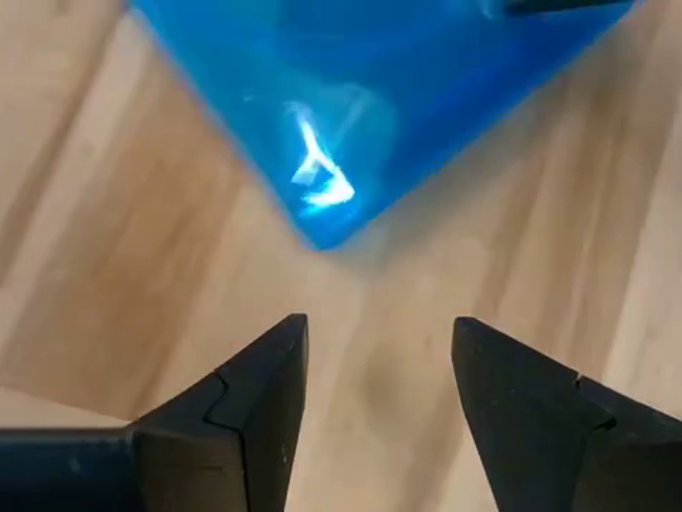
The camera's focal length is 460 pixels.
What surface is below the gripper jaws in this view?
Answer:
A light wooden surface with visible grain is below the jaws.
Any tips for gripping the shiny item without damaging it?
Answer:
Close slowly with light force, since the glossy surface could slip or crease.
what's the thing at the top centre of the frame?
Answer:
a shiny blue item with a pointed corner
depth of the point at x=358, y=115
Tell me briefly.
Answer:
Depth: 0.130m.
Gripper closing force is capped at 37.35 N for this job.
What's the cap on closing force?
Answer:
37.35 N
